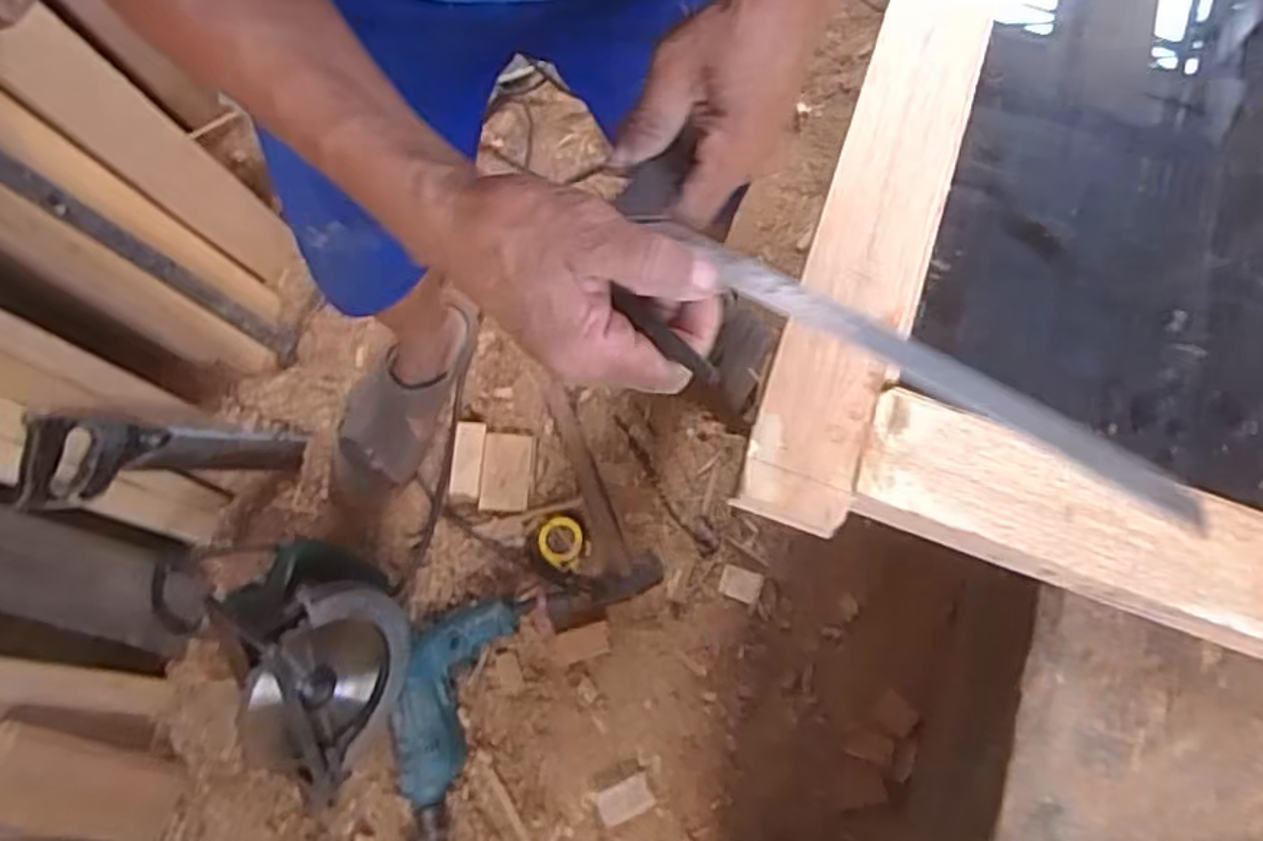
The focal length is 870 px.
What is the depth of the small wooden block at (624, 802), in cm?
95.8
